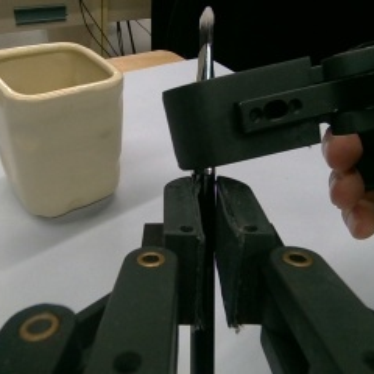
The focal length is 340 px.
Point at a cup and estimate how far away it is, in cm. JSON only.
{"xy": [52, 131], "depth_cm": 21.3}
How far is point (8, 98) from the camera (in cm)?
19.7
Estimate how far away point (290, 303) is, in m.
0.060
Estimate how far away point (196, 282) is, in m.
0.077
